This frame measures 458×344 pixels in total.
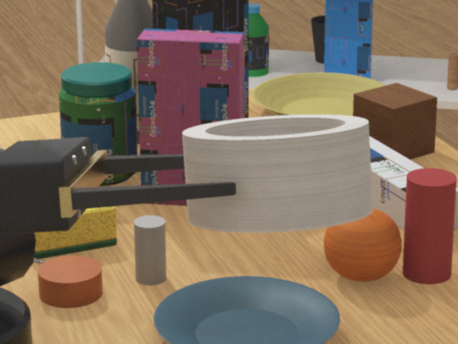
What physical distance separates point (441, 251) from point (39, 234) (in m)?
0.34

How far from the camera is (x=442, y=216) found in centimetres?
117.7

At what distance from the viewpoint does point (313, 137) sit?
0.74 meters

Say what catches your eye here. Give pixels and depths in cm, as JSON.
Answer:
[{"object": "cylinder", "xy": [150, 250], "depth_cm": 118.7}]

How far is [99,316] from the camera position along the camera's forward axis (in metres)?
1.15

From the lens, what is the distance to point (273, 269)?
1226mm

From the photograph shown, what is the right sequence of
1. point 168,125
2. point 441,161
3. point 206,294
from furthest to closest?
point 441,161 → point 168,125 → point 206,294

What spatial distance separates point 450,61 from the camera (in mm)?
2902

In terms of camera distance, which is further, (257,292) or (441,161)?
(441,161)

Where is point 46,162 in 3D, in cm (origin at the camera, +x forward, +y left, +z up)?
(75.2, 9.4, 0.5)

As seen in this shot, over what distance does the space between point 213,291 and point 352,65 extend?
72.09 inches

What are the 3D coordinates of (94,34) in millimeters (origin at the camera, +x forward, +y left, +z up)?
(4180, 386, 392)

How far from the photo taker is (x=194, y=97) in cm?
131.3

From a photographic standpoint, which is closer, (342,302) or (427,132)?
(342,302)

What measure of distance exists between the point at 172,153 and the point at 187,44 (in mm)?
105

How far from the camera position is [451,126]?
3.45 m

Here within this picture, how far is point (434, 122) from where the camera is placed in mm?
1467

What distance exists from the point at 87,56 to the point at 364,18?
1264 millimetres
